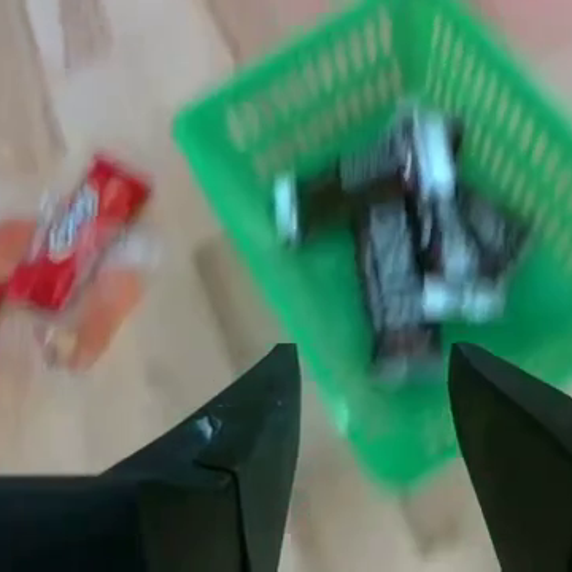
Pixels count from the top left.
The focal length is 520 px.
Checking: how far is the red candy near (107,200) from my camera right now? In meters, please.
approx. 0.238 m
